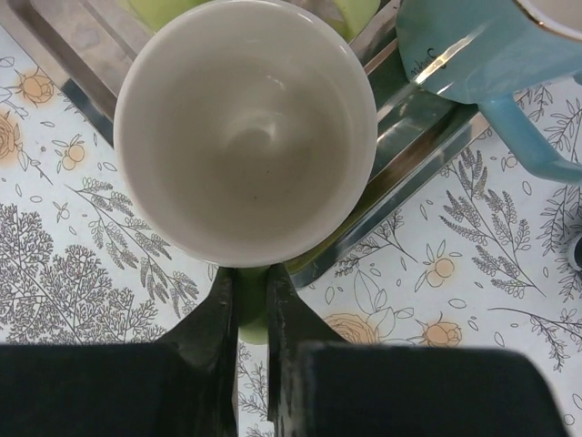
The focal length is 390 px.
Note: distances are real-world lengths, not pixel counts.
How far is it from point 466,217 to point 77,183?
223mm

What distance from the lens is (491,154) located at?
0.733ft

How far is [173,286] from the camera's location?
0.225m

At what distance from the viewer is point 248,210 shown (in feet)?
0.492

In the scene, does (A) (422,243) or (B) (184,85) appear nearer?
(B) (184,85)

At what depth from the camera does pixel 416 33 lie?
0.545ft

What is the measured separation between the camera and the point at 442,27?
0.147m

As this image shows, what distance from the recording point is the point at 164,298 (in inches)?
8.86

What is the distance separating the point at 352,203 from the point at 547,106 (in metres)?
0.168

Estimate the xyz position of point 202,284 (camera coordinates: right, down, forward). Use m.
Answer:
(-0.052, 0.038, 0.225)

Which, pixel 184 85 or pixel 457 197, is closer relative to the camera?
pixel 184 85

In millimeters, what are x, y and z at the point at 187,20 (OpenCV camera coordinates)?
(-30, -58, 113)

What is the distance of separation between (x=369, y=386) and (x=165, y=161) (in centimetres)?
11.7

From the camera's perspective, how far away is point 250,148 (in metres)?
0.157

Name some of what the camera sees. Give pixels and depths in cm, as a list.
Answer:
- green mug (245,127): 15.5 cm
- blue mug (505,82): 15.0 cm

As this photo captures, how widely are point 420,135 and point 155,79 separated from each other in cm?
15.1

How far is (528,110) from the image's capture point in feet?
0.730

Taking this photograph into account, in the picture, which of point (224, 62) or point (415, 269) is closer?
point (224, 62)
